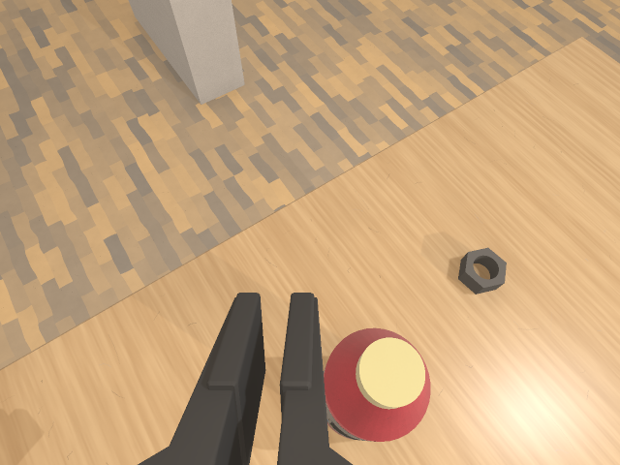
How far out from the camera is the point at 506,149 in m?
0.40

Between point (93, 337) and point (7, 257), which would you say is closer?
point (93, 337)

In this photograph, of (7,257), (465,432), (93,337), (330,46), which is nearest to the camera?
(465,432)

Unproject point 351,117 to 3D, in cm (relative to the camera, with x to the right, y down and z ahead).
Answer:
(15.0, -41.4, 145.3)

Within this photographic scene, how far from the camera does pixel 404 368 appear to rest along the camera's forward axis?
0.18m

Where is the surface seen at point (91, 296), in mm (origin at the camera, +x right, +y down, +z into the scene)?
(-605, 178, 1141)

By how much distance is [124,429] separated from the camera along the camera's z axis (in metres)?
0.28

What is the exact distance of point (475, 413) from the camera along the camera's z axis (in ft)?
0.96

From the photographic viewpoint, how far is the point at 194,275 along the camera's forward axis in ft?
1.10

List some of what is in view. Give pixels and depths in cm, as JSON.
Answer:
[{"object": "bottle", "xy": [380, 383], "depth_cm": 17.9}, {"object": "nut", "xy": [486, 262], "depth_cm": 33.9}]

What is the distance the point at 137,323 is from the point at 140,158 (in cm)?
116.2

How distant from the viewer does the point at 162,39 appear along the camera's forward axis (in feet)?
4.73

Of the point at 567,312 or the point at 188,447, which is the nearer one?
the point at 188,447

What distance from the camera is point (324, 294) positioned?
1.087 feet

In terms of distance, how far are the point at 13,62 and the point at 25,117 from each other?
0.29 meters

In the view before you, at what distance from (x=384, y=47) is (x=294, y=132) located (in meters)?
0.57

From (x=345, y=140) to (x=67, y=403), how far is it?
1.23m

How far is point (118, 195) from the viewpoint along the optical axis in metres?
1.29
